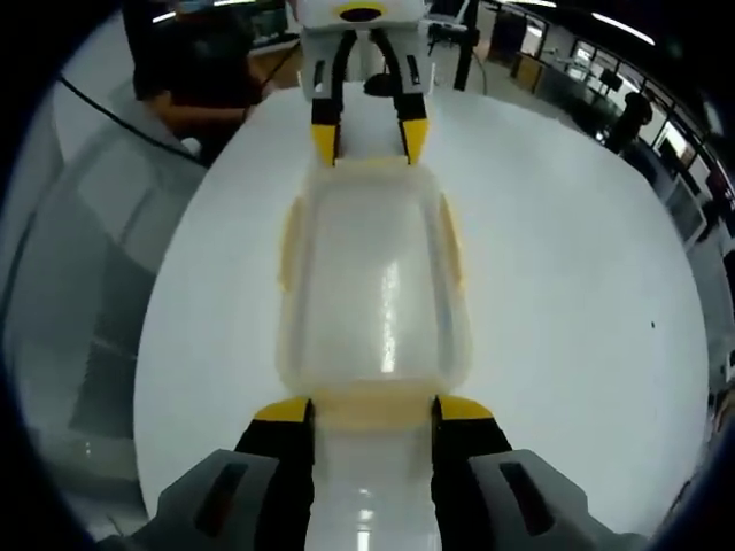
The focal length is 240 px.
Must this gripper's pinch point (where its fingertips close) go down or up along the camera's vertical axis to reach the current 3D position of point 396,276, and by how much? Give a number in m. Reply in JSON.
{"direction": "up", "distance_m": 0.059}

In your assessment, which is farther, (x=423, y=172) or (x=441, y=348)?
(x=423, y=172)

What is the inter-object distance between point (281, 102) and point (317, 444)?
0.479m

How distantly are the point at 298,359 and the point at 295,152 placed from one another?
0.757ft

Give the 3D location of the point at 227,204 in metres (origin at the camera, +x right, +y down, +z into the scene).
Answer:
(-0.145, -0.079, 0.207)

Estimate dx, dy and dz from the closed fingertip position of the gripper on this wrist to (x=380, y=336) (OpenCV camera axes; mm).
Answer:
(-6, -26, 2)

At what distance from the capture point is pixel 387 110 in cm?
29.1

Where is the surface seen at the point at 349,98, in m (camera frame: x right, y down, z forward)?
(-0.035, -0.305, 0.316)

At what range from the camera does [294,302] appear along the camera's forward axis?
0.462 feet

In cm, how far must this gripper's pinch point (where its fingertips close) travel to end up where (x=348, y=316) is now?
4.4

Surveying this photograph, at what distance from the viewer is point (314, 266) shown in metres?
0.148

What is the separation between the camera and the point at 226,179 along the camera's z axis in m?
0.226

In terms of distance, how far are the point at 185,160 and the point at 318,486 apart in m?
0.360

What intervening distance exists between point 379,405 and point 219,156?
344 mm

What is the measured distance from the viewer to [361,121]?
27.4 cm

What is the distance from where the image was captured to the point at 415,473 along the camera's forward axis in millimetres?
112

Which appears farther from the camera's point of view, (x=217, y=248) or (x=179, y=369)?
(x=217, y=248)

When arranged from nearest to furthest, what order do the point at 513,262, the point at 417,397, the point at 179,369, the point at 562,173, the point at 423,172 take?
the point at 417,397
the point at 179,369
the point at 513,262
the point at 423,172
the point at 562,173

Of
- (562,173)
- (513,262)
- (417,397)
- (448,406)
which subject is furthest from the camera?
(562,173)

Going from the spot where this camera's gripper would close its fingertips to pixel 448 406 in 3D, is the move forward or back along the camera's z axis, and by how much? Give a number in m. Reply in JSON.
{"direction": "back", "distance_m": 0.037}

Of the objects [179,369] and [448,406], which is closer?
[448,406]

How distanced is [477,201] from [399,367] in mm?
174

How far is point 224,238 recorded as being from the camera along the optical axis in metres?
0.189

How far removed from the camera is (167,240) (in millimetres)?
191

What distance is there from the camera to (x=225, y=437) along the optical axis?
0.391ft

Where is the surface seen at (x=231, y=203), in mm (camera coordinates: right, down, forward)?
(-141, -80, 208)

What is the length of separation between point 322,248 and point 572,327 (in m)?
0.214
